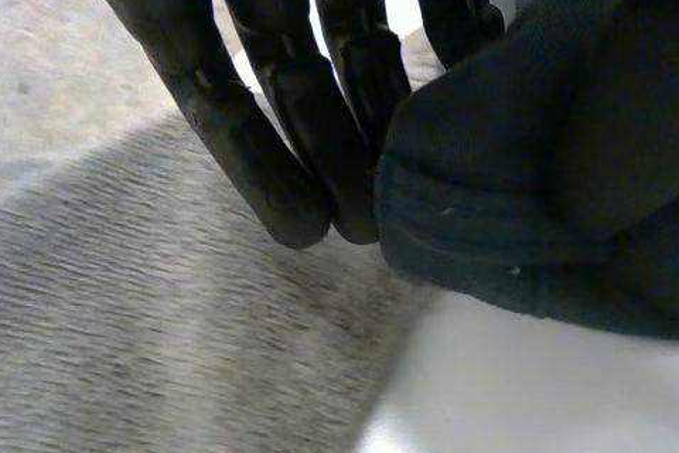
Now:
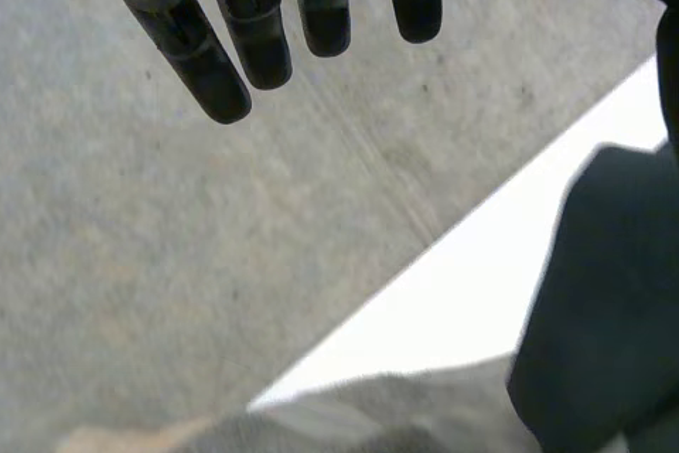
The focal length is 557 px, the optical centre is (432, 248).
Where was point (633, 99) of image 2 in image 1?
out of view
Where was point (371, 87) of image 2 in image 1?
out of view
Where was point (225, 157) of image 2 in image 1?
out of view
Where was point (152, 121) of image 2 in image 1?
out of view
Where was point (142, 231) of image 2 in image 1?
out of view
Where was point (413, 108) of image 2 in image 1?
out of view
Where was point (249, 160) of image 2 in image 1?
out of view
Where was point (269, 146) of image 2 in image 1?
out of view
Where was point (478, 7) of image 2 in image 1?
out of view
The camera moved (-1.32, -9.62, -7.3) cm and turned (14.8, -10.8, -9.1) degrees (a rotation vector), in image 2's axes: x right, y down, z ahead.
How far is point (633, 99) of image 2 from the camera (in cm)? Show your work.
In image 1: out of view, so can't triangulate
Depth by eye ~ 67.0 cm
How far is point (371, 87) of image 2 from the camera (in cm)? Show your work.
In image 1: out of view, so can't triangulate
Depth by eye ~ 61.3 cm
